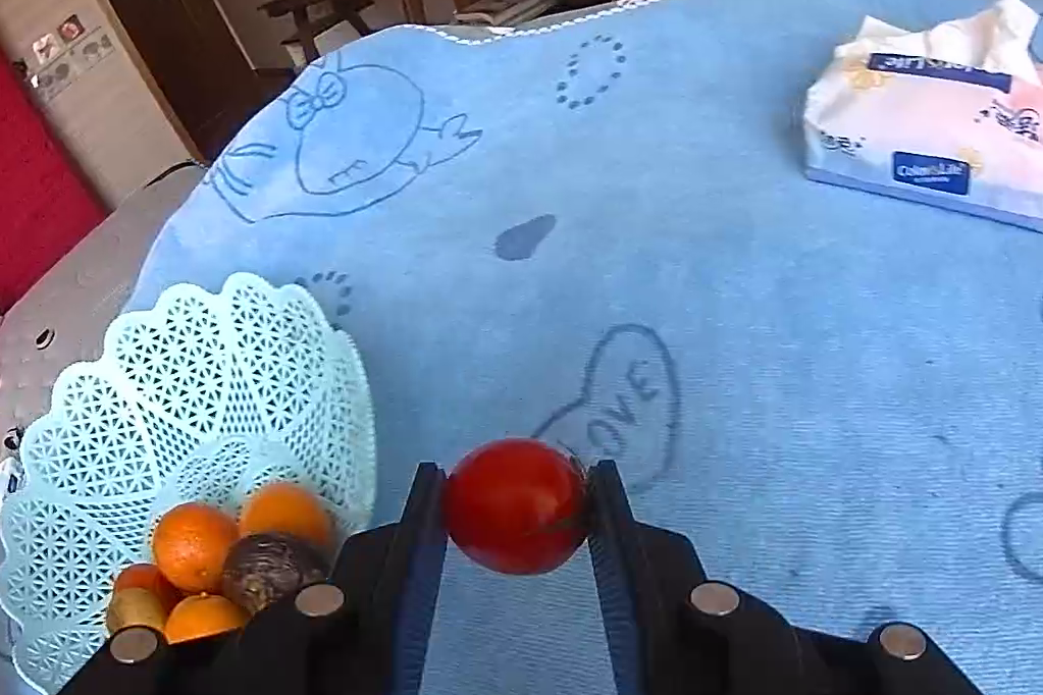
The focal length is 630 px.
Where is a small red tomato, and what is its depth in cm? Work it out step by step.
Position in the image: (513, 501)
Edges: (514, 438), (514, 573)
Size in the image = 573 - 438 = 135 px
Real size: about 2.5 cm
Distance from the camera = focal length * real size / size in the image = 630 * 2.5 / 135 = 11.7 cm
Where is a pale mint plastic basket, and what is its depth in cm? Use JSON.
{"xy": [213, 395], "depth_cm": 29.0}
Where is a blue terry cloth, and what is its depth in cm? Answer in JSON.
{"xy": [570, 280], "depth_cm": 28.8}
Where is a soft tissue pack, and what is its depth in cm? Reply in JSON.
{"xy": [949, 115], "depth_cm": 20.9}
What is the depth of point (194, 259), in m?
0.370
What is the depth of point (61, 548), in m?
0.236
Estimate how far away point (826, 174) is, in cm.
26.7
